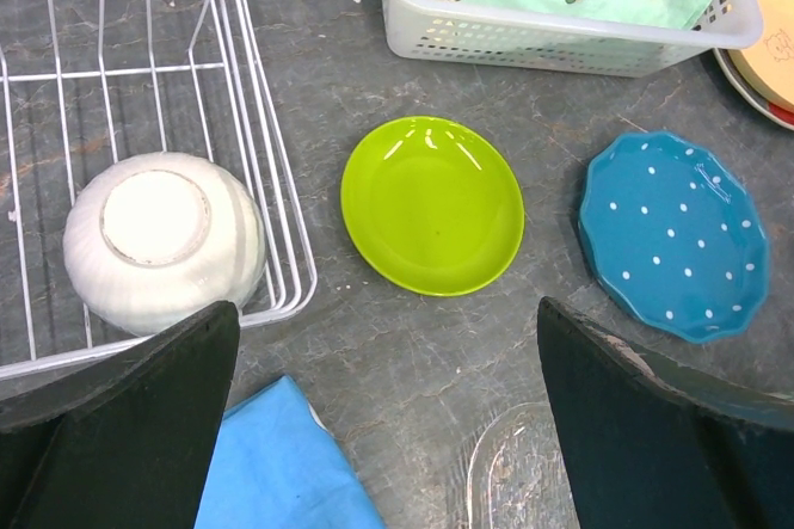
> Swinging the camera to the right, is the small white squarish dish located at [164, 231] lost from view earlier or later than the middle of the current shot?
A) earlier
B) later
A
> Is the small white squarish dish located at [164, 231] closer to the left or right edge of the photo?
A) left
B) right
A
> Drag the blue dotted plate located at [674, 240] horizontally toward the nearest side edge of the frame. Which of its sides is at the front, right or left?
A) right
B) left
A
